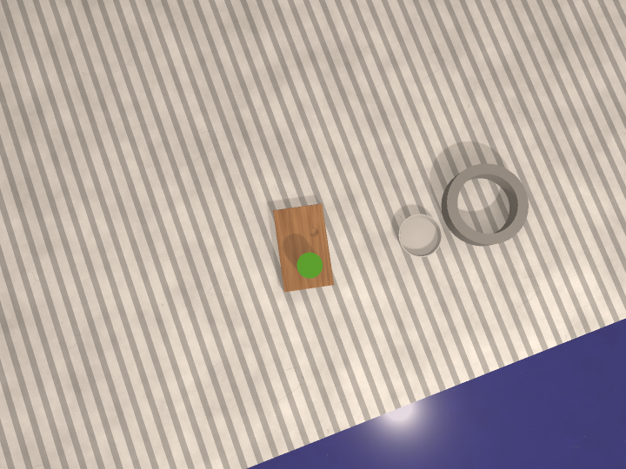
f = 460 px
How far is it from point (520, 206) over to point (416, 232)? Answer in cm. 13.1
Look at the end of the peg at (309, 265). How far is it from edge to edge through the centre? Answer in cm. 3.1
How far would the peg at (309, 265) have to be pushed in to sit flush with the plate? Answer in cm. 1.9
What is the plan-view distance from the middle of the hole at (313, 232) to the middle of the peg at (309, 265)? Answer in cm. 4.3
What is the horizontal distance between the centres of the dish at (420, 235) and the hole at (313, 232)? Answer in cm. 13.5
